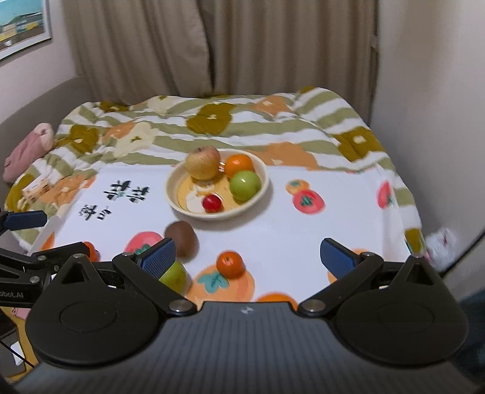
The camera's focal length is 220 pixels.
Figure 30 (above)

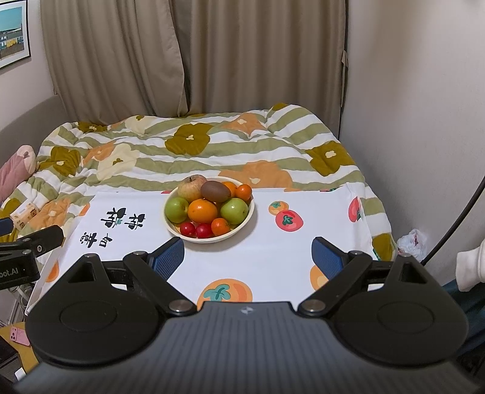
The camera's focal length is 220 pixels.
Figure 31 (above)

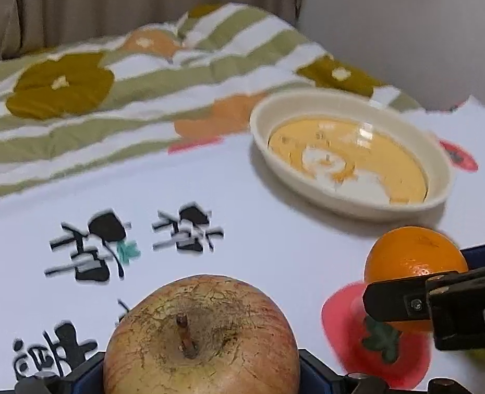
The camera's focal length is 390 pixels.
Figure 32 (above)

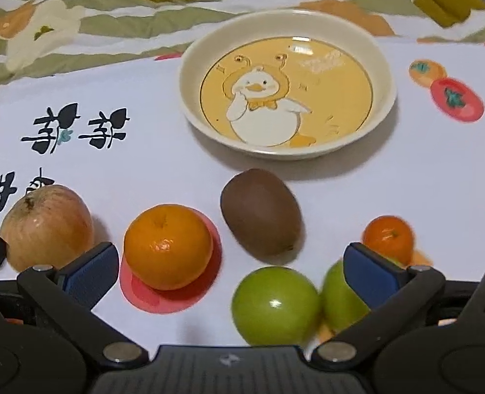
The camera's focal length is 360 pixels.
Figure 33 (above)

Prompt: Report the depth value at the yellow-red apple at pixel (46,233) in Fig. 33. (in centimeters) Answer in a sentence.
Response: From the lens, the yellow-red apple at pixel (46,233) in Fig. 33 is about 21.3 centimetres away.

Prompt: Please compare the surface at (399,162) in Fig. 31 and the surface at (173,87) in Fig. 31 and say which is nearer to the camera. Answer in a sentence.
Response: Out of the surface at (399,162) in Fig. 31 and the surface at (173,87) in Fig. 31, closest to the camera is the surface at (399,162) in Fig. 31.

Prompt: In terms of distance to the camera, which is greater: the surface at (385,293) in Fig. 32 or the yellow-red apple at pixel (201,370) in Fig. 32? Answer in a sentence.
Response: Checking the surface at (385,293) in Fig. 32 against the yellow-red apple at pixel (201,370) in Fig. 32, the farther from the camera turns out to be the surface at (385,293) in Fig. 32.

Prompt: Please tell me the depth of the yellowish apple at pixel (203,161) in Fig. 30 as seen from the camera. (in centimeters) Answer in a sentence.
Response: From the lens, the yellowish apple at pixel (203,161) in Fig. 30 is about 42.1 centimetres away.

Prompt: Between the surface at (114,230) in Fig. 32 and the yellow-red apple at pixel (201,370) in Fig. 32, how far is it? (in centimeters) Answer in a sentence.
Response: The yellow-red apple at pixel (201,370) in Fig. 32 and the surface at (114,230) in Fig. 32 sit about 19.8 centimetres from each other.

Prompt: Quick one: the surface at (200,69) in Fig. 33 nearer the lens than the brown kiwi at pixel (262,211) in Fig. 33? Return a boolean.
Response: False

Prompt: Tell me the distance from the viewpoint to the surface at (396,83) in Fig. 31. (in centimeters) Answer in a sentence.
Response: The distance from the camera to the surface at (396,83) in Fig. 31 comes out to 77.1 centimetres.

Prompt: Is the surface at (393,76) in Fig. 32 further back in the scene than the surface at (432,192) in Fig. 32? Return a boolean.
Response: True

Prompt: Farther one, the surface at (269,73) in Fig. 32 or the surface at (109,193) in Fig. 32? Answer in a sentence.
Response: Between the surface at (269,73) in Fig. 32 and the surface at (109,193) in Fig. 32, the one lying at greater depth is the surface at (269,73) in Fig. 32.

